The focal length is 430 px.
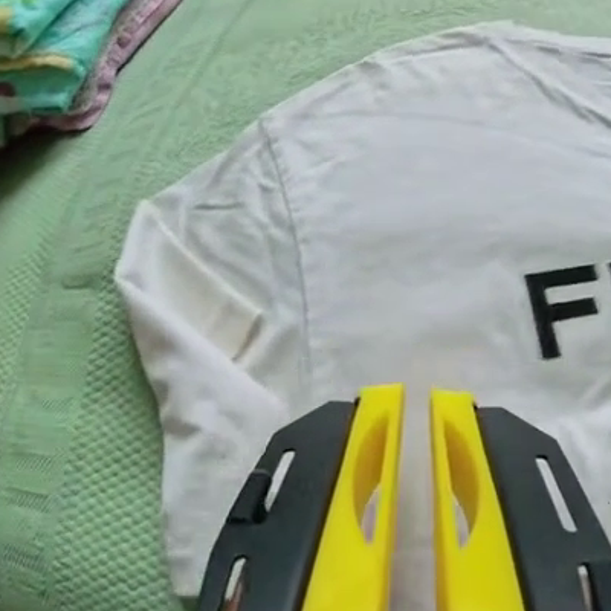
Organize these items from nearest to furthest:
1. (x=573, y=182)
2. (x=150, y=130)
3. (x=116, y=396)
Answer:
(x=573, y=182) → (x=116, y=396) → (x=150, y=130)

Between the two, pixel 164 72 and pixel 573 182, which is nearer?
pixel 573 182

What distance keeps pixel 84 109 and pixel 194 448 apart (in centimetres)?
42.9

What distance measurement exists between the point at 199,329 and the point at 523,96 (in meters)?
0.260

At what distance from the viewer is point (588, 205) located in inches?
8.32

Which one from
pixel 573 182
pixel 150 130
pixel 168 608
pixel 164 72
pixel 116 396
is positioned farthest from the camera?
pixel 164 72

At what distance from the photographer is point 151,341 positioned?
0.271 m

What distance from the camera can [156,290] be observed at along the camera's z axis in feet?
0.927

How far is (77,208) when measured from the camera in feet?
1.220

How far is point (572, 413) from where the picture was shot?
0.570ft

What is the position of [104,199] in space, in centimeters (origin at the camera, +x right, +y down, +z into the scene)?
(-17.3, -9.6, 35.8)

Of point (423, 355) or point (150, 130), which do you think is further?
point (150, 130)

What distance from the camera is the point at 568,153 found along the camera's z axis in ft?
0.757

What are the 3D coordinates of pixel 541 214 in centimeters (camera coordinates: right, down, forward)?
(12.7, -5.7, 21.7)

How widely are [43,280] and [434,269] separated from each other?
0.315 meters

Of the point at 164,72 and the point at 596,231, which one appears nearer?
the point at 596,231

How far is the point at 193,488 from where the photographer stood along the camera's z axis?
0.723ft

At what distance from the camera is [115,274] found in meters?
0.301

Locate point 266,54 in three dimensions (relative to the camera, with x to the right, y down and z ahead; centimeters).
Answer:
(-5.0, -24.8, 40.3)

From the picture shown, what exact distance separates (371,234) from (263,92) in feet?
0.661

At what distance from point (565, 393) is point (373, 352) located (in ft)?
0.326

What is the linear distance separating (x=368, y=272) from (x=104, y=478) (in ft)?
0.653

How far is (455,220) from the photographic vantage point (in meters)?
0.229
